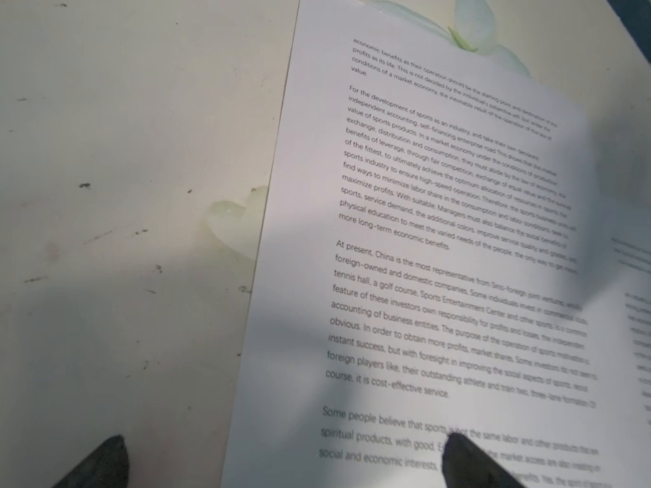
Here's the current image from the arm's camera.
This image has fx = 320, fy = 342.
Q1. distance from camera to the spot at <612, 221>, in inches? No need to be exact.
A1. 9 in

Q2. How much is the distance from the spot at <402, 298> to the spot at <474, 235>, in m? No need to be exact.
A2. 0.06 m

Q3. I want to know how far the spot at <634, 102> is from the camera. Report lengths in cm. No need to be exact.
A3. 29 cm

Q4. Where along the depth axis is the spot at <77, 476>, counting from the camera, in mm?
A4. 67 mm

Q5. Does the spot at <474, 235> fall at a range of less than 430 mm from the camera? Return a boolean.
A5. true

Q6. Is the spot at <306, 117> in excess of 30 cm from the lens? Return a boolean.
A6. false

